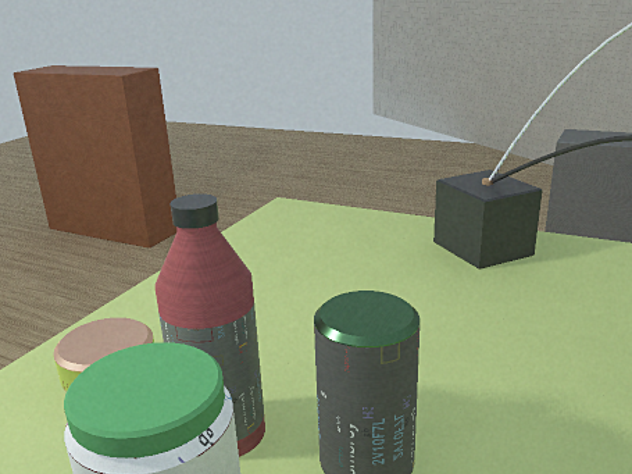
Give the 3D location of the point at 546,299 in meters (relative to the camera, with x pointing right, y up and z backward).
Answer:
(0.235, -0.065, -0.643)

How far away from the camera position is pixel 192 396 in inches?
11.21

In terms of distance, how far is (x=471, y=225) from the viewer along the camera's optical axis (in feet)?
2.321

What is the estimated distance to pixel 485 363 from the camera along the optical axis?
0.541 m

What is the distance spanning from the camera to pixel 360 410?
376 mm

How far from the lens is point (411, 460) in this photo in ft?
1.352

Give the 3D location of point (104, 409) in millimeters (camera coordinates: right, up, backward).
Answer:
(-97, -80, -278)

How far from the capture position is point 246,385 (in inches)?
16.78

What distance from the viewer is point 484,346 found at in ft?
1.855

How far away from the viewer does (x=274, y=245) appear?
0.799 metres

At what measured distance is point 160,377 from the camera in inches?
11.81
